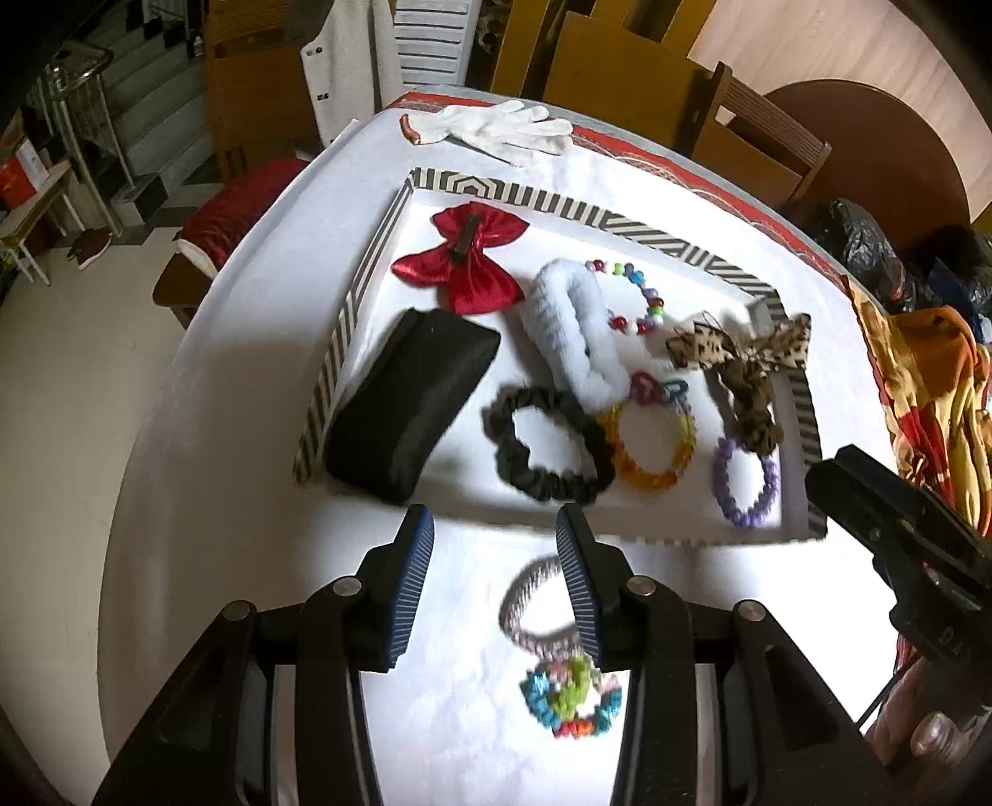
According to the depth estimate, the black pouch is 18.0 cm from the camera.
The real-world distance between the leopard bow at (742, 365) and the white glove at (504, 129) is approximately 32.9 cm.
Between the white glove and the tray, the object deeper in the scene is the white glove.
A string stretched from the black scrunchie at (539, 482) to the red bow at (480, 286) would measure 11.5 cm.
